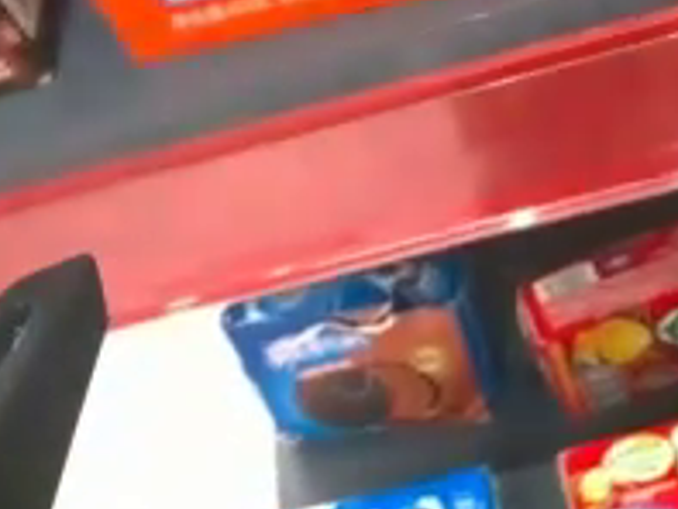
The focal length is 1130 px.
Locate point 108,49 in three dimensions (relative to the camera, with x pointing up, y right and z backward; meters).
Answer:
(0.044, -0.049, -0.255)

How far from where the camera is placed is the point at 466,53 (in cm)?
22.5

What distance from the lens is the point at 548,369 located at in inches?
21.58

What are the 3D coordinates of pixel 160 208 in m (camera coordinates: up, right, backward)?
(0.009, -0.036, -0.238)

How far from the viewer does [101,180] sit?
0.236m

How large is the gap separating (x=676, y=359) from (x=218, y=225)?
36.4 cm

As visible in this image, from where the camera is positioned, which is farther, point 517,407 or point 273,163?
point 517,407

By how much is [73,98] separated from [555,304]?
32.6cm

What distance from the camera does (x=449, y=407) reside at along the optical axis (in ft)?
1.920

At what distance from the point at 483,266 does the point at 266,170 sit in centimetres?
35.4

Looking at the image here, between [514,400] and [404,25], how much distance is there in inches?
15.18

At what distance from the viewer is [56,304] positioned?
0.116 metres

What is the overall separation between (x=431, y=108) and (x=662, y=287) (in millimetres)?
323

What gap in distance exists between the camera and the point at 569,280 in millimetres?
531

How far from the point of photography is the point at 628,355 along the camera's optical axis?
1.769 feet

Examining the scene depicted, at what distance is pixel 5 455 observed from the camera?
101 mm

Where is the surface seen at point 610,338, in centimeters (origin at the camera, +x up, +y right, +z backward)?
(-4.1, 13.1, -53.1)

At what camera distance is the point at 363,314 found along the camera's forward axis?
0.539 m
